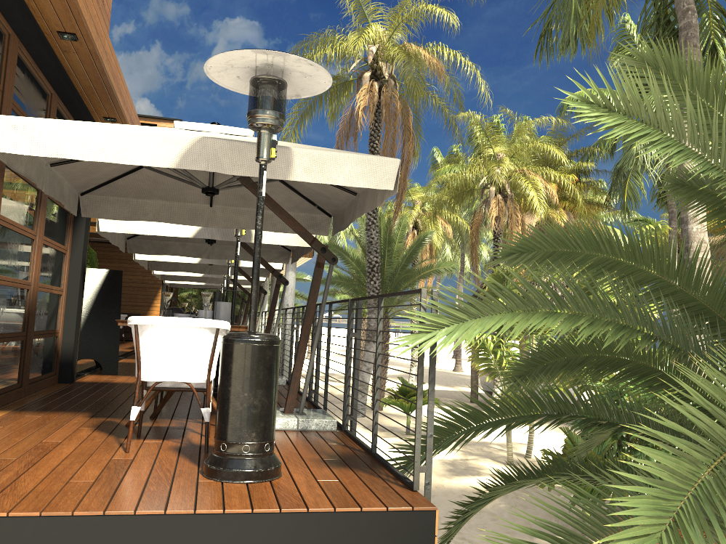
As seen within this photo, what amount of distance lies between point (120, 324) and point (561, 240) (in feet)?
9.88

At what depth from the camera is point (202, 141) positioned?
12.7 feet

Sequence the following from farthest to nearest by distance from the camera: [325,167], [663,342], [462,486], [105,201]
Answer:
1. [462,486]
2. [105,201]
3. [325,167]
4. [663,342]

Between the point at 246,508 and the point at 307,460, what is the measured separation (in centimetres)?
102

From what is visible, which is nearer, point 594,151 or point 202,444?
point 202,444

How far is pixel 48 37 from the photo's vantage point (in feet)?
16.9

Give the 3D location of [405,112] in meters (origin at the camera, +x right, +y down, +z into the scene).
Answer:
(1.24, -4.63, 18.55)

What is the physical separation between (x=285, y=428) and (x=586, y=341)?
229cm

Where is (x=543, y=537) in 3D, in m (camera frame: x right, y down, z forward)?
(0.68, 0.99, 2.44)

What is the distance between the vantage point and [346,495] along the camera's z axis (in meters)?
3.03

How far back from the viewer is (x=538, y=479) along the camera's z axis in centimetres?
391

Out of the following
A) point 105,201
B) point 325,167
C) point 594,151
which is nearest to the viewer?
point 325,167

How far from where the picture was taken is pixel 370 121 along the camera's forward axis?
58.4ft

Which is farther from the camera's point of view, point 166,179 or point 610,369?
point 166,179

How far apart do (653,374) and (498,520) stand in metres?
5.86

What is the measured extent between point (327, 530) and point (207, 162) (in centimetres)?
221

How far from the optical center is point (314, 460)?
148 inches

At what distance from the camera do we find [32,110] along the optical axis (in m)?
5.44

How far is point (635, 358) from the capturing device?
4388 mm

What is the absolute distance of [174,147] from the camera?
12.5 feet

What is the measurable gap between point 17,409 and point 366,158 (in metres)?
3.46

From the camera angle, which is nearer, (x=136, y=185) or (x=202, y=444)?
(x=202, y=444)

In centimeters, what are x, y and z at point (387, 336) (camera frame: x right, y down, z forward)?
(77, 202, 2024)
